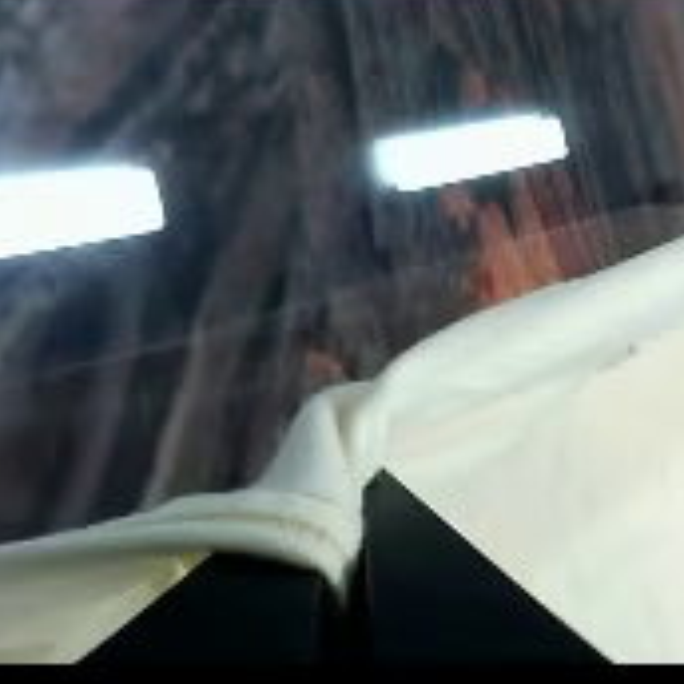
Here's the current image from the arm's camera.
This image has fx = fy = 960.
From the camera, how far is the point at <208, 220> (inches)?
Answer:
11.7 in
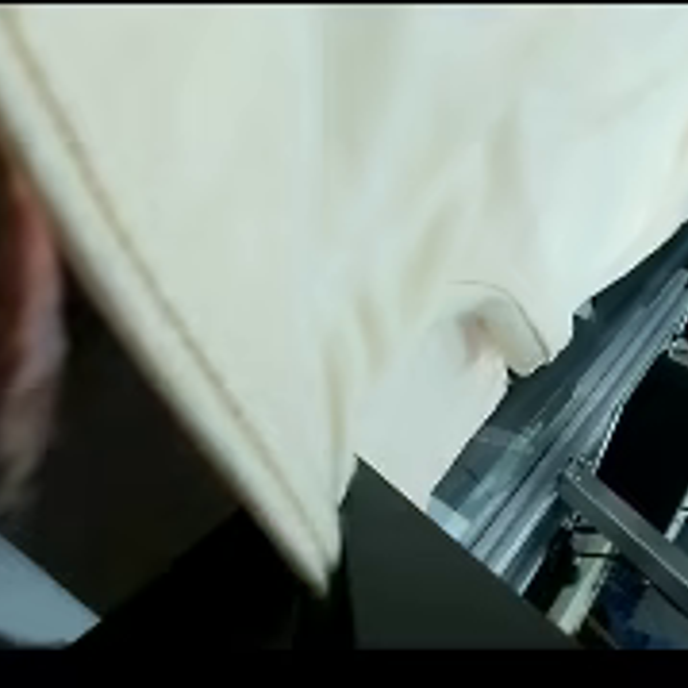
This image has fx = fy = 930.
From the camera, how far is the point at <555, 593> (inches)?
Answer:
35.3 in
